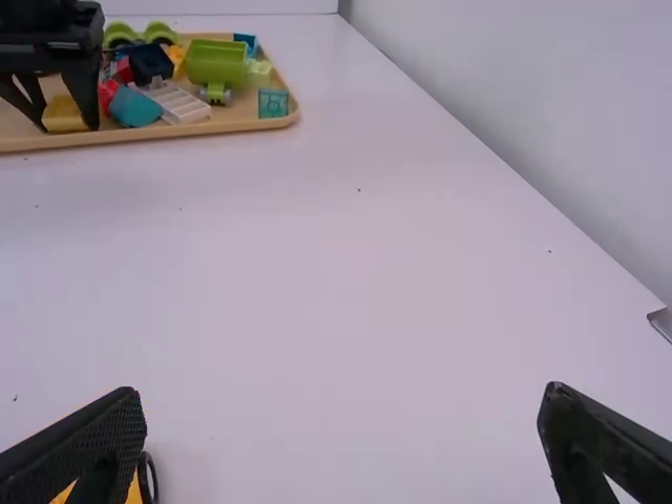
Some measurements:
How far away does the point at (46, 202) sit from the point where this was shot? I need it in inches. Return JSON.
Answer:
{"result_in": 13.0}
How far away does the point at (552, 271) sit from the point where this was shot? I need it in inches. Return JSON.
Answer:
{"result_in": 13.2}
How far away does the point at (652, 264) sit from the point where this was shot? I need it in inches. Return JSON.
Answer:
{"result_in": 13.7}
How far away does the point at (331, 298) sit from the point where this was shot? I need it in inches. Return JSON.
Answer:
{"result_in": 11.4}
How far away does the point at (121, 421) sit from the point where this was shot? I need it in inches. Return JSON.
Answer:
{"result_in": 3.4}
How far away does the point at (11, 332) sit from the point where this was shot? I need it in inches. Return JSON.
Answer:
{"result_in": 9.7}
